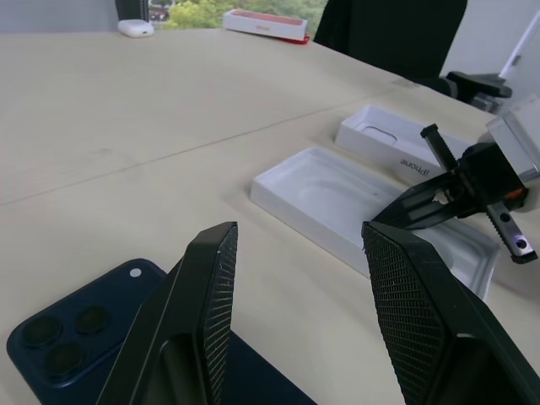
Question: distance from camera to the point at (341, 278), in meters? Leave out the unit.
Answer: 0.218

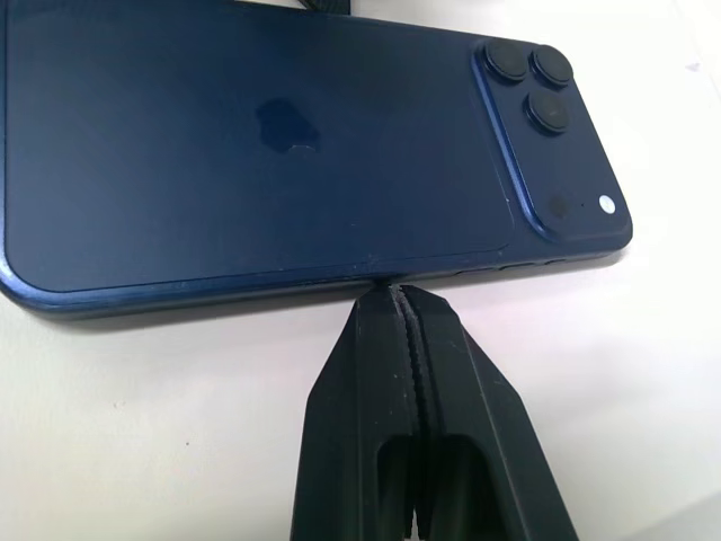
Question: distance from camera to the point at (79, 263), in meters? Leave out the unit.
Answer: 0.076

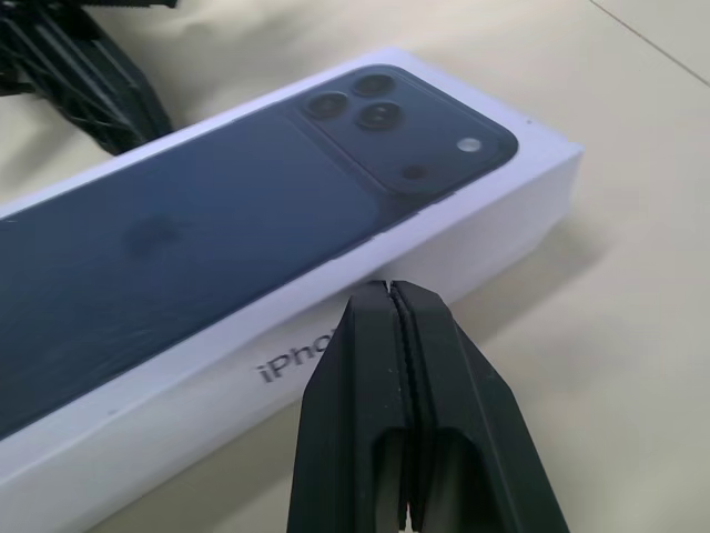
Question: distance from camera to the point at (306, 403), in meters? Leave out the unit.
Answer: 0.065

